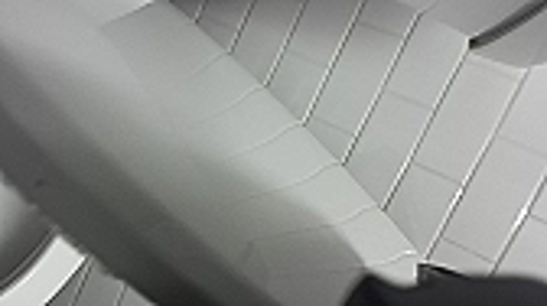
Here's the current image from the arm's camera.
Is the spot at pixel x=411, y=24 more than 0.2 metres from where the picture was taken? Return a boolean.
true
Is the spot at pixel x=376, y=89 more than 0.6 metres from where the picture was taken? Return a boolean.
false
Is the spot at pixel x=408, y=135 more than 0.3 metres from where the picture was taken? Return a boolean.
true
